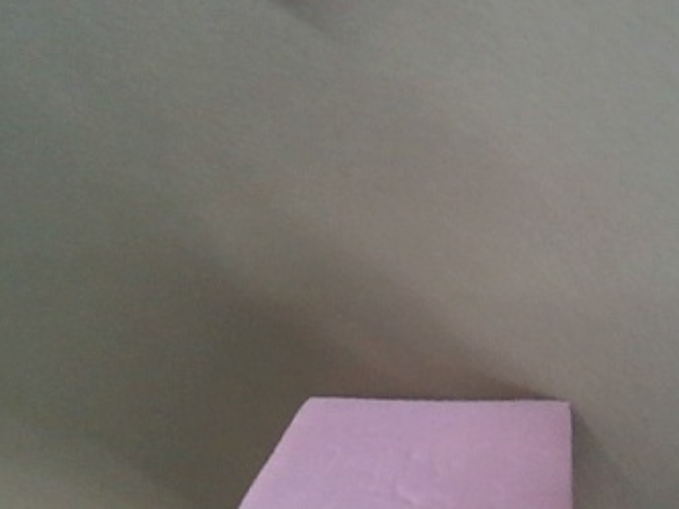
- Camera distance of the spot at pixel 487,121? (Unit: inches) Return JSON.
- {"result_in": 6.1}
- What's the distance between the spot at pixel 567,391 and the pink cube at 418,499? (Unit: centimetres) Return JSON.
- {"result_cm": 4.9}
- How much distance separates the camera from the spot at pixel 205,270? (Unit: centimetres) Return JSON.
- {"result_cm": 18.0}
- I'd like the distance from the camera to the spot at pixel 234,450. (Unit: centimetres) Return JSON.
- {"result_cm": 18.9}
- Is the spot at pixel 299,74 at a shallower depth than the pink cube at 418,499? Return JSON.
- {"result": false}
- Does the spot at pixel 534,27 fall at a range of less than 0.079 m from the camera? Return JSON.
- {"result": false}
